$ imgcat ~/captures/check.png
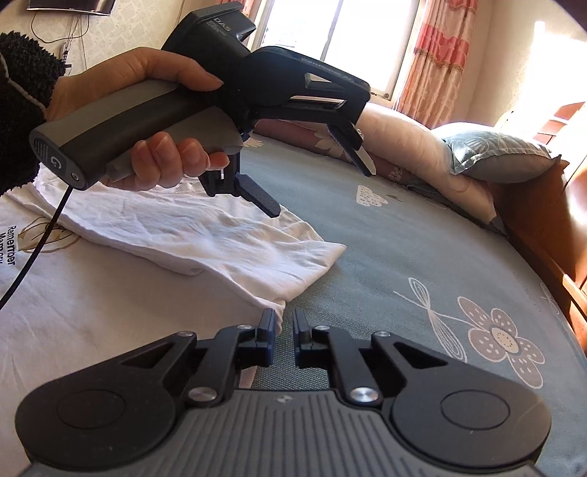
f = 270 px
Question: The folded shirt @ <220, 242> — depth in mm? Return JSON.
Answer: {"estimate_mm": 244}

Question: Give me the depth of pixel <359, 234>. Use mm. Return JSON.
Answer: {"estimate_mm": 354}

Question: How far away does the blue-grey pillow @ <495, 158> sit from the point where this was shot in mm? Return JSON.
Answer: {"estimate_mm": 577}

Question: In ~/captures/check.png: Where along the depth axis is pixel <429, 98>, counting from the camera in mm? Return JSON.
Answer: {"estimate_mm": 1702}

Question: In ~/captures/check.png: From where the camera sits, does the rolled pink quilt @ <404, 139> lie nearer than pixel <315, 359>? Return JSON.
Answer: {"estimate": false}

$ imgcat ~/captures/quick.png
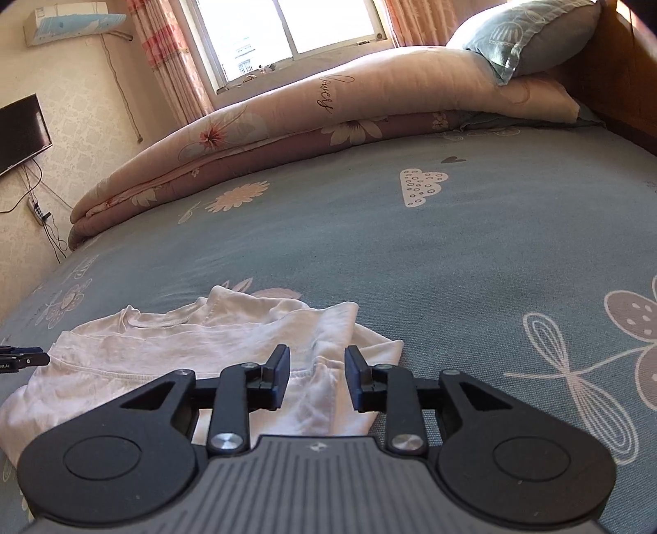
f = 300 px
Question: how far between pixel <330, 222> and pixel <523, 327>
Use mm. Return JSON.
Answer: {"estimate_mm": 258}

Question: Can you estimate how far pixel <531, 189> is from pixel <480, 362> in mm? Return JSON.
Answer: {"estimate_mm": 264}

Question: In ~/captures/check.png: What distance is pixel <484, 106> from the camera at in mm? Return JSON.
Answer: {"estimate_mm": 1402}

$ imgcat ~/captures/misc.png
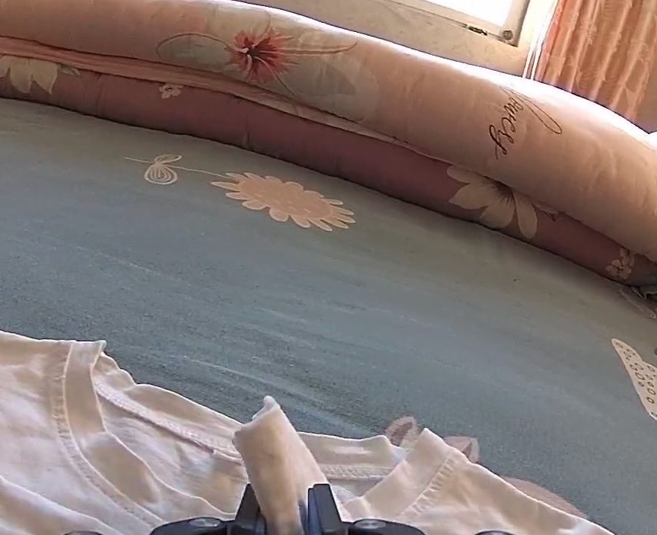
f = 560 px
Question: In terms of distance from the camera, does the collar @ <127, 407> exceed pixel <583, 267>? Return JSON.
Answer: {"estimate": false}

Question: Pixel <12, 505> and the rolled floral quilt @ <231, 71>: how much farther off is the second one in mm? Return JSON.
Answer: {"estimate_mm": 554}

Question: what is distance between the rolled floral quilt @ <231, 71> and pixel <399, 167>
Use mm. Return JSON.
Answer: {"estimate_mm": 254}

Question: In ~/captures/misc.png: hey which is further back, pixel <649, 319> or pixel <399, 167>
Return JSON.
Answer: {"estimate": "pixel <399, 167>"}

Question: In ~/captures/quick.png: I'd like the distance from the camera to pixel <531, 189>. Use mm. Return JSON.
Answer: {"estimate_mm": 296}

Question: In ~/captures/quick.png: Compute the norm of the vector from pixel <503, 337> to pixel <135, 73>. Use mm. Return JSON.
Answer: {"estimate_mm": 3084}

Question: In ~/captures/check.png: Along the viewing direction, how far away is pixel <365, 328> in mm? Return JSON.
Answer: {"estimate_mm": 205}

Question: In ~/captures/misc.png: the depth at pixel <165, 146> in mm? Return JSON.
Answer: {"estimate_mm": 677}

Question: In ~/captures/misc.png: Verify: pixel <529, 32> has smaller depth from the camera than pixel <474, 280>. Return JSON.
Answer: {"estimate": false}

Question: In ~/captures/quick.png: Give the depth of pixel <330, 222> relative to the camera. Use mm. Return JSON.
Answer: {"estimate_mm": 373}

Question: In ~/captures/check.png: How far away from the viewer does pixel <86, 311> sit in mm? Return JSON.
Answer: {"estimate_mm": 143}

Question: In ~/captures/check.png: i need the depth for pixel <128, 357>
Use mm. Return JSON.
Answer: {"estimate_mm": 67}

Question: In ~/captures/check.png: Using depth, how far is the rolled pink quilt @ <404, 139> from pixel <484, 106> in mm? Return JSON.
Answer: {"estimate_mm": 1550}

